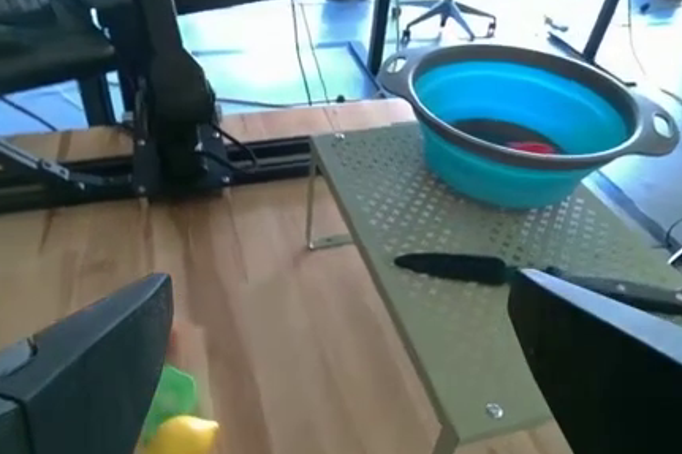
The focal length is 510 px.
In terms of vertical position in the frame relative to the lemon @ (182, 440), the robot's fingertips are further up.
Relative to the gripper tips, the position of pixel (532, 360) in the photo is lower.
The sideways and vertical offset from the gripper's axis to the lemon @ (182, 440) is 10.5cm to the left and 26.0cm down.
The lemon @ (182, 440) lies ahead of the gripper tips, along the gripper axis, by 21.0cm.
